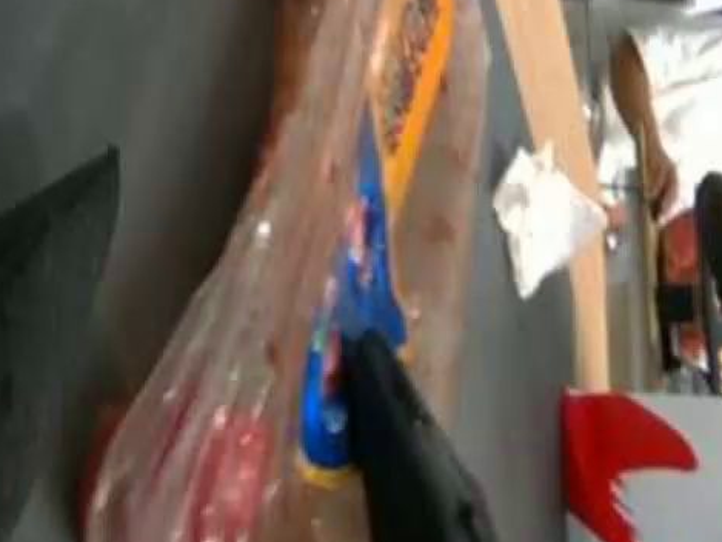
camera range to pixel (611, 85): 1.956 m
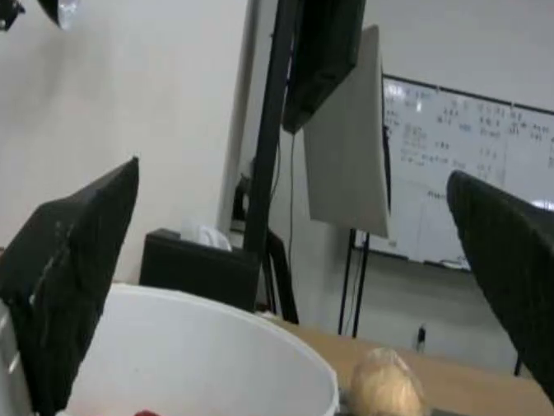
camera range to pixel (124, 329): 0.359 m
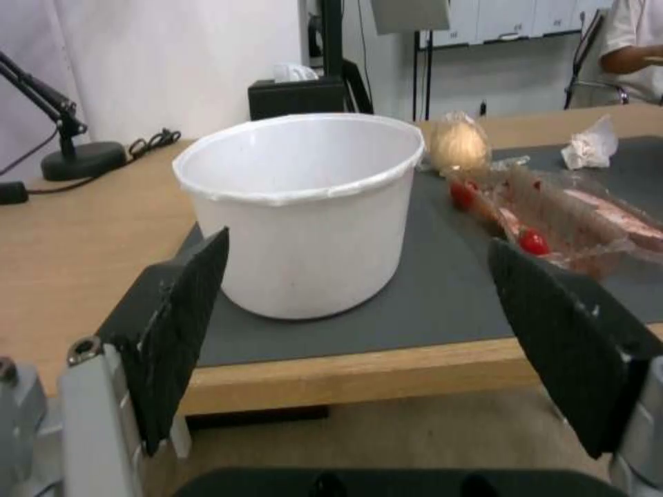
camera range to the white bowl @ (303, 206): 0.236 m
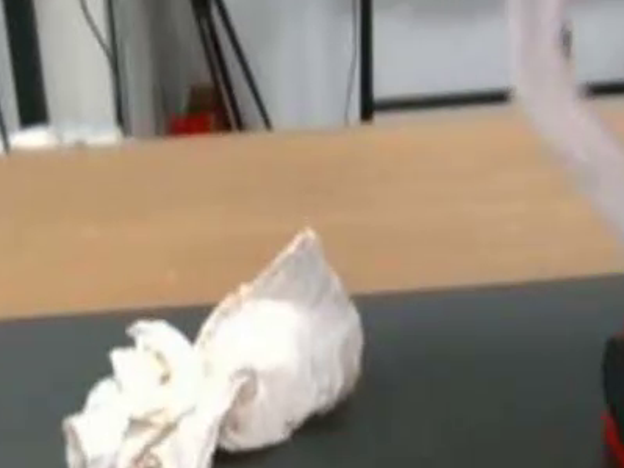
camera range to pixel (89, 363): 0.321 m
